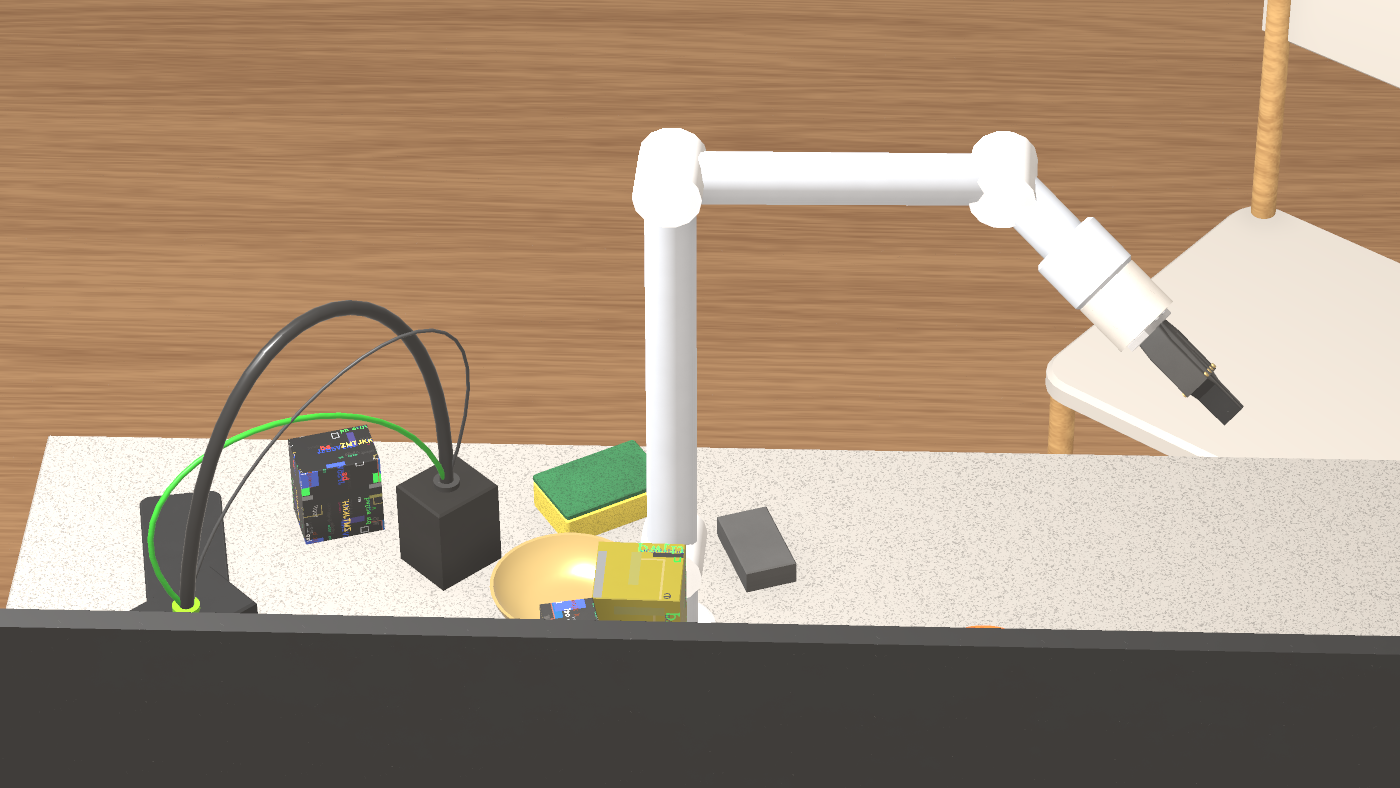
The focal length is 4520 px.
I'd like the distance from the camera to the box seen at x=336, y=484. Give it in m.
About 3.95 m.
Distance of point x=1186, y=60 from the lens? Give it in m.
Point x=1186, y=60 sits about 6.15 m away.
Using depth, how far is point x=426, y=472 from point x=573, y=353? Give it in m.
My estimate is 1.74 m.
